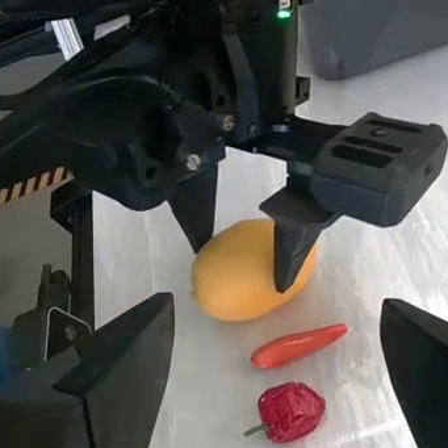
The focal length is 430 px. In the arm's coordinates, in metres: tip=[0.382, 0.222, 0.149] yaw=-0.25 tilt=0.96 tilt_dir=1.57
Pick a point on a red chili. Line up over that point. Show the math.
Red chili: at (291, 405)
Where the gripper would land: (353, 413)
Error right in the picture ≈ -0.029 m
Error up in the picture ≈ 0.002 m
Picture right, in the arm's axes = (cos(yaw), sin(yaw)) = (cos(-0.25), sin(-0.25)) = (0.969, -0.247)
Picture up, in the arm's axes = (-sin(yaw), cos(yaw)) = (0.247, 0.969)
Move = error right * picture right + error up * picture up = -0.029 * (0.969, -0.247) + 0.002 * (0.247, 0.969) = (-0.028, 0.009) m
Goal = tip + move = (0.382, 0.222) + (-0.028, 0.009) = (0.354, 0.231) m
Length of the move = sqrt((-0.028)^2 + 0.009^2) = 0.029 m
Lined up before moving (within 0.02 m)? 0.029 >= 0.02, so no
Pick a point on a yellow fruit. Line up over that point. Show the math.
Yellow fruit: at (235, 293)
Where the gripper would land: (353, 413)
Error right in the picture ≈ -0.052 m
Error up in the picture ≈ 0.058 m
Picture right, in the arm's axes = (cos(yaw), sin(yaw)) = (cos(-0.25), sin(-0.25)) = (0.969, -0.247)
Picture up, in the arm's axes = (-sin(yaw), cos(yaw)) = (0.247, 0.969)
Move = error right * picture right + error up * picture up = -0.052 * (0.969, -0.247) + 0.058 * (0.247, 0.969) = (-0.036, 0.069) m
Goal = tip + move = (0.382, 0.222) + (-0.036, 0.069) = (0.346, 0.291) m
Length of the move = sqrt((-0.036)^2 + 0.069^2) = 0.078 m
Lined up before moving (within 0.02 m)? 0.078 >= 0.02, so no
